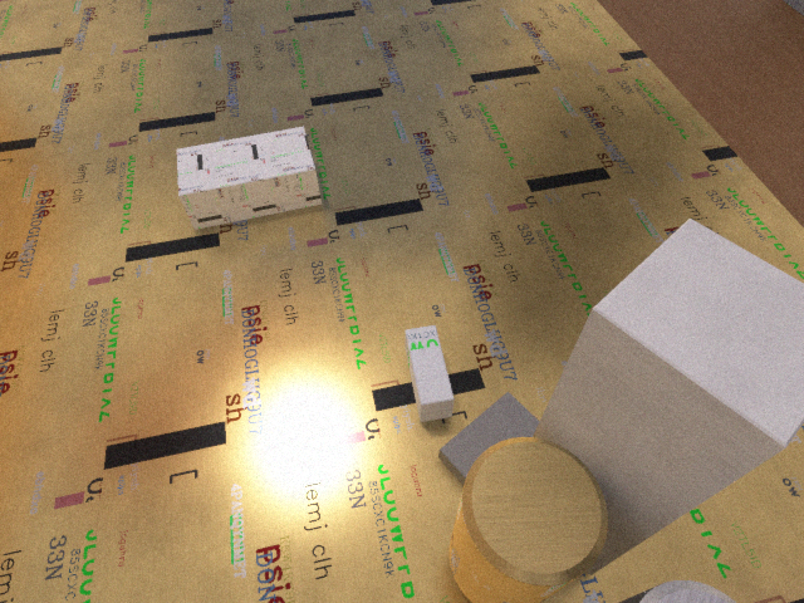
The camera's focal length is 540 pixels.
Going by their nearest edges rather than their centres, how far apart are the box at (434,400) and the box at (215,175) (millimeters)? 186
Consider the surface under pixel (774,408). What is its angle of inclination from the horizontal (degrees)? 0
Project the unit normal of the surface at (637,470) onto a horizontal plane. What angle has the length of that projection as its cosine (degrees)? 0
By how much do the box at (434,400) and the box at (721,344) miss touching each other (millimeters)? 64
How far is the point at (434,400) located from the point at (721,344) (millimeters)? 219
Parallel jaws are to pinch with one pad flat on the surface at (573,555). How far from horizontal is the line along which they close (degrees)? 90
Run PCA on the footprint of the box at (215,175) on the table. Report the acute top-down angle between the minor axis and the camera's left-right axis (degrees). 76
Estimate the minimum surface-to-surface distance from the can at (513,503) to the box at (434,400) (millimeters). 66
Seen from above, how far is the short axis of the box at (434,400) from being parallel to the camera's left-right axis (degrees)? 8
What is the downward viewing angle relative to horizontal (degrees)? 54
